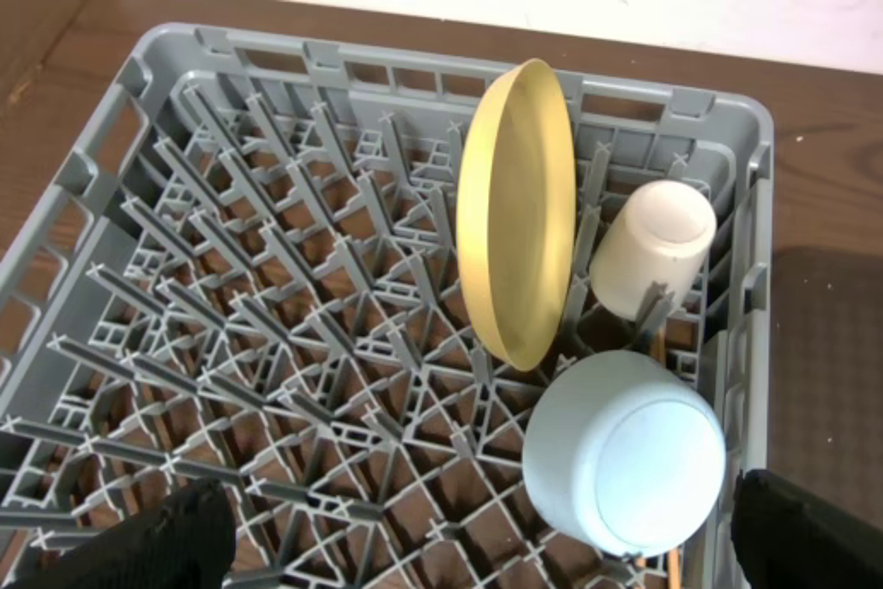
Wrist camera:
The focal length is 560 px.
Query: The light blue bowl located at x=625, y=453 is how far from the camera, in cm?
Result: 28.7 cm
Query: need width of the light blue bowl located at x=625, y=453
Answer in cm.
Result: 10.8 cm
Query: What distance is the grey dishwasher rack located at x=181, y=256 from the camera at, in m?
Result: 0.461 m
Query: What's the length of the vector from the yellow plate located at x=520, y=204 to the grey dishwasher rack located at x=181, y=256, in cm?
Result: 28.9 cm
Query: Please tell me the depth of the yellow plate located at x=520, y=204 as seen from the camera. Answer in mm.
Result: 379 mm
